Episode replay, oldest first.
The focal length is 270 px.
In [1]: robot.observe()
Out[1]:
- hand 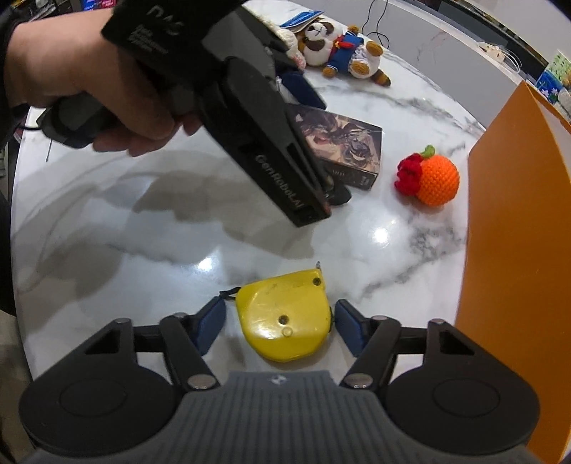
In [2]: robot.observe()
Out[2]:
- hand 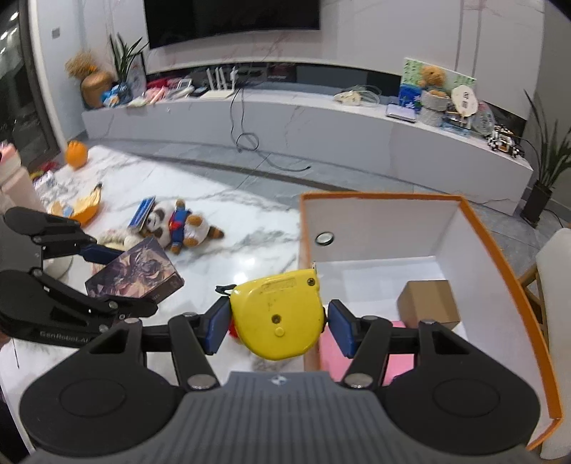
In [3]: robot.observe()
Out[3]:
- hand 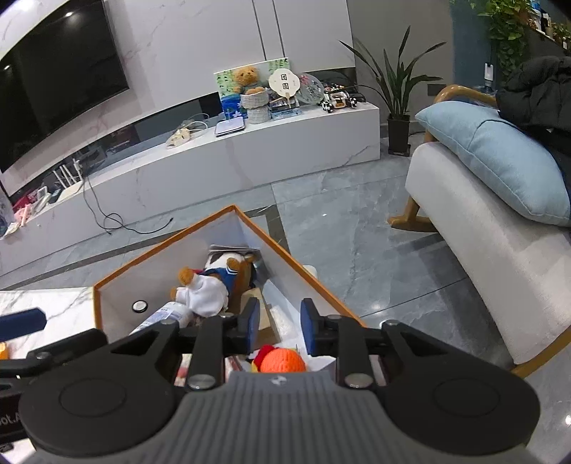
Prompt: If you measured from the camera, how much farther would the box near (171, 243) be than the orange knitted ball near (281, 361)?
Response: Roughly 76 mm farther from the camera.

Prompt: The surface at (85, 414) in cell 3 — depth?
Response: 35 mm.

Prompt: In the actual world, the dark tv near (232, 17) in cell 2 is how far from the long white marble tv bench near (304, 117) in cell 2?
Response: Approximately 732 mm.

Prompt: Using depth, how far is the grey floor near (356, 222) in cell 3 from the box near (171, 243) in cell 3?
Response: Best guess: 844 mm.

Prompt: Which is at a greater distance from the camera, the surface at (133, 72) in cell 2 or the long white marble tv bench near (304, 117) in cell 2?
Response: The surface at (133, 72) in cell 2 is the farther one.

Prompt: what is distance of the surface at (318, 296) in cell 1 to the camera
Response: The surface at (318, 296) in cell 1 sits about 148 mm away.

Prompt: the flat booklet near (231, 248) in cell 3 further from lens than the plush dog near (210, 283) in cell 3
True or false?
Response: true

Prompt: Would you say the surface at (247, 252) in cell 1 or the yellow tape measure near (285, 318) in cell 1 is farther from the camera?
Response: The farther one is the surface at (247, 252) in cell 1.

